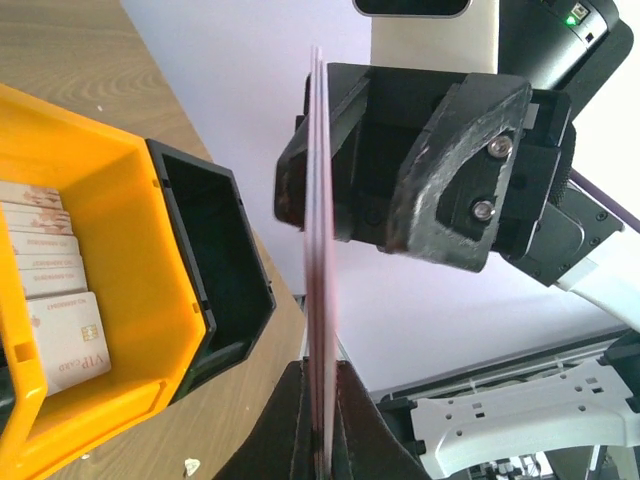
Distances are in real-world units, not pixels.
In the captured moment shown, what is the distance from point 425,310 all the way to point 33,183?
0.602m

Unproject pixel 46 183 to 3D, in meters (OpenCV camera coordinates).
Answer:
(-0.182, -0.041, 0.260)

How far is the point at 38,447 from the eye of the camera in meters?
0.168

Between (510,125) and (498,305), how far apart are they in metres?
0.636

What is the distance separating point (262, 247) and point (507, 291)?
0.417 m

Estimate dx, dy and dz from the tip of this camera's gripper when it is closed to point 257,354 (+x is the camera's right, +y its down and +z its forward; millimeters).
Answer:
(-73, 96, 369)

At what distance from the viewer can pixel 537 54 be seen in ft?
0.604

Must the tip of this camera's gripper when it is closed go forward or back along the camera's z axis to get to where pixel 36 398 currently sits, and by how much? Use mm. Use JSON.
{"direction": "forward", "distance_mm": 49}

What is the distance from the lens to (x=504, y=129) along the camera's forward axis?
0.112 metres

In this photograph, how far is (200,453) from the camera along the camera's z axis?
1.052ft

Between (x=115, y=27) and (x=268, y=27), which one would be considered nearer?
(x=115, y=27)

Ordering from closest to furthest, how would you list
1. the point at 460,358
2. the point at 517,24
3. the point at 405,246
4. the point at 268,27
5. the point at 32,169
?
the point at 405,246 → the point at 517,24 → the point at 32,169 → the point at 268,27 → the point at 460,358

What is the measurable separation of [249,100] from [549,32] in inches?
16.60

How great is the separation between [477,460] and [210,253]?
1.066 feet

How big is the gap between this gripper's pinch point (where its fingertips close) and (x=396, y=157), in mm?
89

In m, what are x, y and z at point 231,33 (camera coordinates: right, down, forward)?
(-0.112, -0.270, 0.500)

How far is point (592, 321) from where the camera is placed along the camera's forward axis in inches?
26.61

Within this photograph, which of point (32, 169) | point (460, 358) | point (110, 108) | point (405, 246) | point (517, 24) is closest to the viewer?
point (405, 246)

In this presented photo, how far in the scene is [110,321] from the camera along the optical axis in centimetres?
26.3

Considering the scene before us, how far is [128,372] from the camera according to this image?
25.6 centimetres

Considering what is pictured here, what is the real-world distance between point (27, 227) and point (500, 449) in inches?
16.64

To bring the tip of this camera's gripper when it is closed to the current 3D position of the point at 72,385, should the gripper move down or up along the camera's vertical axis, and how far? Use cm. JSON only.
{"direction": "down", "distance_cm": 5.0}

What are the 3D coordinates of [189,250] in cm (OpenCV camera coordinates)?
(-8.8, 0.4, 26.6)

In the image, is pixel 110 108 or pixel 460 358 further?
pixel 460 358

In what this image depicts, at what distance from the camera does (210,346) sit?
325 mm

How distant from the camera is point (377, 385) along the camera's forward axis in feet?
2.626

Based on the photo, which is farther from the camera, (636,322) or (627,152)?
(627,152)
